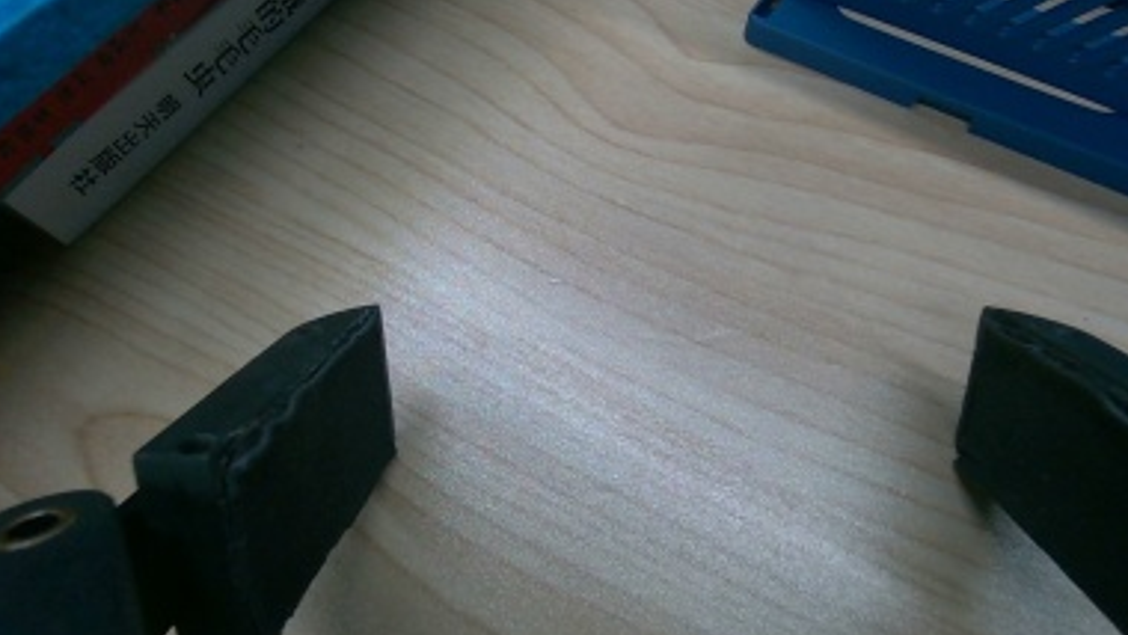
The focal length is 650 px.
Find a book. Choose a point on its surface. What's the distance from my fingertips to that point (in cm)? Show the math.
Where the fingertips would meet: at (666, 331), depth ≈ 11.2 cm
Book: at (120, 140), depth ≈ 11.5 cm
Ahead = object depth - fingertip depth = 11.5 - 11.2 = 0.3 cm
Right of the fingertips ≈ -9.8 cm
Down from the fingertips ≈ -3.4 cm
Distance = √(ahead² + right² + down²) = √(0.3² + (-9.8)² + (-3.4)²) = 10.4 cm
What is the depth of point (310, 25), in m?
0.14
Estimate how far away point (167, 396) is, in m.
0.10
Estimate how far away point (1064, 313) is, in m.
0.11
